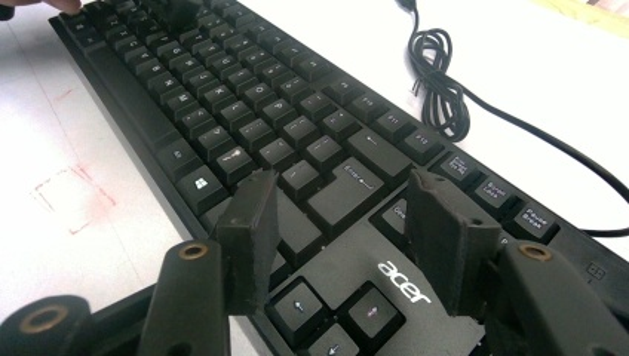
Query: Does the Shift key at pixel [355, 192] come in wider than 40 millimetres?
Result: no
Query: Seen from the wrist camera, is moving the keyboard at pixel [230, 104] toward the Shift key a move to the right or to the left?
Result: right
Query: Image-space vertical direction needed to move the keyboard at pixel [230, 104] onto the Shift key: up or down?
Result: down
